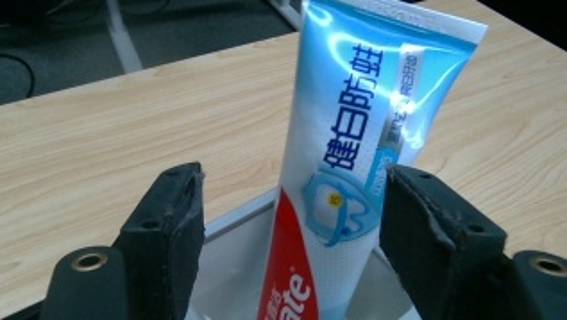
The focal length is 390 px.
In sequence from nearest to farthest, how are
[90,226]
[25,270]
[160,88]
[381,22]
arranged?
[381,22]
[25,270]
[90,226]
[160,88]

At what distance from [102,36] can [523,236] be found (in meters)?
1.617

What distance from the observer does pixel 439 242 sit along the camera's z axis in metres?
0.077

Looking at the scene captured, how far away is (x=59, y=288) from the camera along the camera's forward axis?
0.186 feet

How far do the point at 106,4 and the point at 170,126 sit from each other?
1333mm

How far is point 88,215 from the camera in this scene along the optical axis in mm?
280

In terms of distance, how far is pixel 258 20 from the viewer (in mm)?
1719

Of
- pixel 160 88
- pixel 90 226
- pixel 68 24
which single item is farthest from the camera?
pixel 68 24

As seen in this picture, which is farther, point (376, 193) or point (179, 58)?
point (179, 58)

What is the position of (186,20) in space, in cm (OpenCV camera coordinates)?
(-41.8, -60.0, 166.2)

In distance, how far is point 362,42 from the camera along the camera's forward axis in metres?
0.122

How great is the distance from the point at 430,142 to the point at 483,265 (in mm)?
316

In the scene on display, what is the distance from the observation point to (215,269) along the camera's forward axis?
17.3 centimetres

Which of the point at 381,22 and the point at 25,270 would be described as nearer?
the point at 381,22

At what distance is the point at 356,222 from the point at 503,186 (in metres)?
0.263

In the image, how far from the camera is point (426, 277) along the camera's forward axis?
0.269ft

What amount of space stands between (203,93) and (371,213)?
28.5cm

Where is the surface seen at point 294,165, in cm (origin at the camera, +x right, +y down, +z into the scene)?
(0.4, 0.2, 14.1)

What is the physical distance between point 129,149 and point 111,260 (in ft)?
0.927

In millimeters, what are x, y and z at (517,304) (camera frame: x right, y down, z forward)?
(37, 23, 64)

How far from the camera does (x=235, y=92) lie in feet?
1.280

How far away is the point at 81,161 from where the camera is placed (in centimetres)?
31.1

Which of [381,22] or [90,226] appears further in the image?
[90,226]
